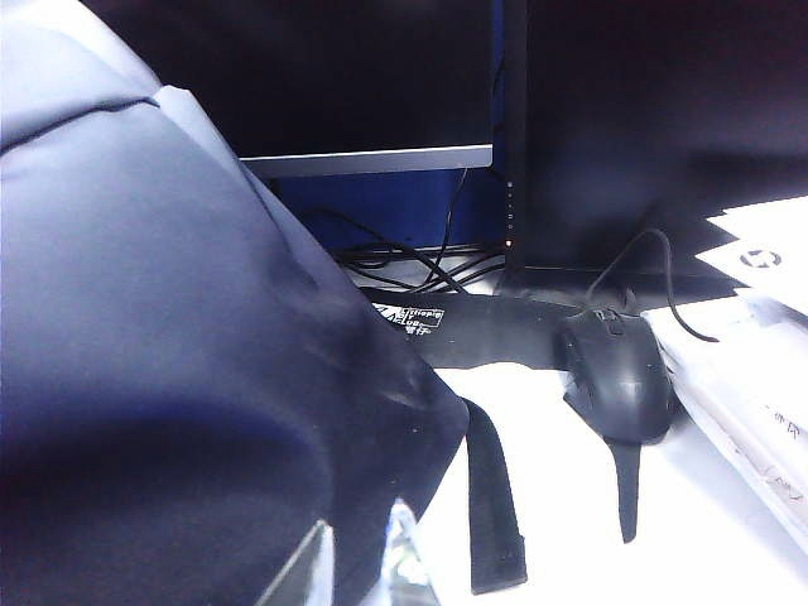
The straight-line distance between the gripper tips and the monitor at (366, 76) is thirty-seven centimetres.
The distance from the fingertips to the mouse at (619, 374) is twenty-nine centimetres.
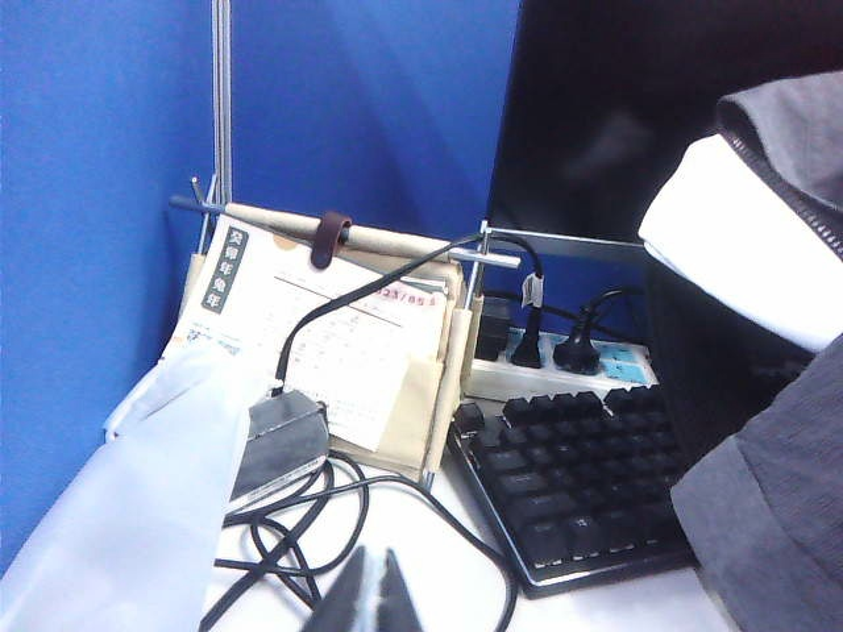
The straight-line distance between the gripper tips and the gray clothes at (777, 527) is twenty centimetres.
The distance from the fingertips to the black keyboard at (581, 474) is thirty centimetres.
